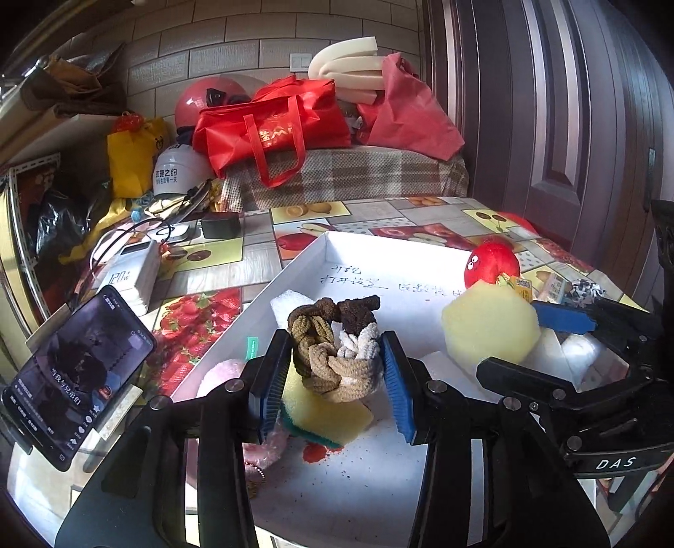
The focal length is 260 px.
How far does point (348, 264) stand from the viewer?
33.4 cm

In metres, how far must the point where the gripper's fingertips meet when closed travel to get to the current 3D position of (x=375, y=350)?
0.032

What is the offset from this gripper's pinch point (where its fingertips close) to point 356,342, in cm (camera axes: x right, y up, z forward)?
(1.0, 0.7, -2.3)

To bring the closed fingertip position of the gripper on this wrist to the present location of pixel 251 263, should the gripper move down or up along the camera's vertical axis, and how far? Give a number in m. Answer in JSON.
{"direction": "up", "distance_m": 0.052}

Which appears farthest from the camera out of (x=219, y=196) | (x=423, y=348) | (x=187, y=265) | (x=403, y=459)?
(x=219, y=196)

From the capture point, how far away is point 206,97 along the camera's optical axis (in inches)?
21.21

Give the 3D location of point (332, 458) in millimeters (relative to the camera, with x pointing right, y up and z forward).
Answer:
(-1, -108, 127)

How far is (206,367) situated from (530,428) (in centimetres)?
15.9

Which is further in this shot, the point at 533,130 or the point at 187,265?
the point at 533,130

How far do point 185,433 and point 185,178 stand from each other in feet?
2.484

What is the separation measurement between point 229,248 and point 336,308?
319mm

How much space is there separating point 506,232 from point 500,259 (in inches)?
12.19

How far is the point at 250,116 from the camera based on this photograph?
0.533m

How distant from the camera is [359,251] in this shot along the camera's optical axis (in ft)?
1.115

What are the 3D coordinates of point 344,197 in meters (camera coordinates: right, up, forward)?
(0.029, 0.214, 0.690)

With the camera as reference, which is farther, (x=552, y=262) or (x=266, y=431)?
(x=552, y=262)

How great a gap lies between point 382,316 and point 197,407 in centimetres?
19.8

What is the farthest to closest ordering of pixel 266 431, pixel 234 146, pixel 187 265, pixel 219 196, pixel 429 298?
pixel 219 196, pixel 234 146, pixel 187 265, pixel 429 298, pixel 266 431

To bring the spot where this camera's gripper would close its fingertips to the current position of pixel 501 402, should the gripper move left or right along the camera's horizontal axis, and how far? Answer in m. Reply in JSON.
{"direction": "right", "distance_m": 0.054}

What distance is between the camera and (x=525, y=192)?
68.8 cm

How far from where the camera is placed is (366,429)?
0.144 metres

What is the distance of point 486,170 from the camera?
0.718 metres

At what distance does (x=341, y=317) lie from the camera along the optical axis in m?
0.123

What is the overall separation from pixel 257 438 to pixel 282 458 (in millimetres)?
85

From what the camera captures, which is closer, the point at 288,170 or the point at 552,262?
the point at 552,262

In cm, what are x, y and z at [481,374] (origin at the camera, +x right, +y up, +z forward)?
(7.8, -5.2, 11.4)

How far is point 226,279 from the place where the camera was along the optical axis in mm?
307
